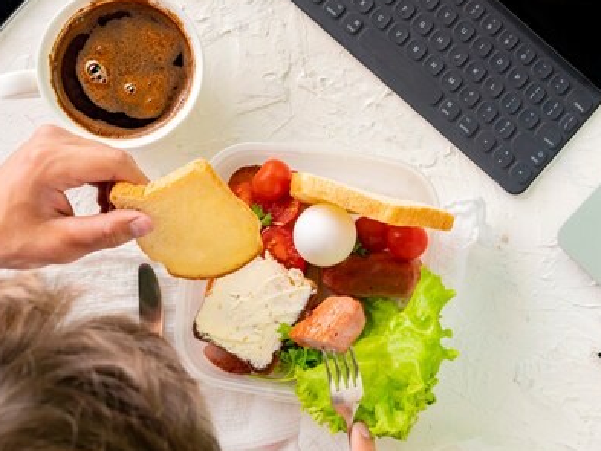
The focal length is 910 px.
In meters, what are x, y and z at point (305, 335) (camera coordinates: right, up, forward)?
(0.00, -0.09, 0.74)

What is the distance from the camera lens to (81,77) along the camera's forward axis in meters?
0.77

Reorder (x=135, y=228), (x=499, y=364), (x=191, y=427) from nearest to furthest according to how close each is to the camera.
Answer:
(x=191, y=427) < (x=135, y=228) < (x=499, y=364)

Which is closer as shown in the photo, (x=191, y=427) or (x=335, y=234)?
(x=191, y=427)

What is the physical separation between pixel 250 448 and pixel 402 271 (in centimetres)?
21

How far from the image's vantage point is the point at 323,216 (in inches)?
29.4

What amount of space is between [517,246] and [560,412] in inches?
6.0

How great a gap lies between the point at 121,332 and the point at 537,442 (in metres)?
0.42

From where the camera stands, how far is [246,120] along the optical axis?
0.82m

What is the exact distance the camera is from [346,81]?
814mm

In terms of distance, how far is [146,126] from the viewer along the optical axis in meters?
0.78

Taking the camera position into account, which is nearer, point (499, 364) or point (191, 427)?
point (191, 427)

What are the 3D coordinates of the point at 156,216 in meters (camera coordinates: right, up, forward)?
(-0.11, 0.01, 0.70)

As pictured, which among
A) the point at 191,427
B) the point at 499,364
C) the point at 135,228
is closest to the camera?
the point at 191,427

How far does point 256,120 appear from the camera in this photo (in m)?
0.82

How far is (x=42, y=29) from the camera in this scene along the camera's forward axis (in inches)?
32.3

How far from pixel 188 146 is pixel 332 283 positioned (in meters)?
0.18

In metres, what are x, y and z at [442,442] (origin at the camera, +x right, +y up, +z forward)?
(0.13, -0.19, 0.81)

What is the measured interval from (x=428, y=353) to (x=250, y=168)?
23cm

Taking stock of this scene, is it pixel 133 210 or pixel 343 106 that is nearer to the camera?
pixel 133 210

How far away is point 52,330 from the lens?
0.55 m

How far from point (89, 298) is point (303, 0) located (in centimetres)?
32

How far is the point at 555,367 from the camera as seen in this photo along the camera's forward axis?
2.64ft
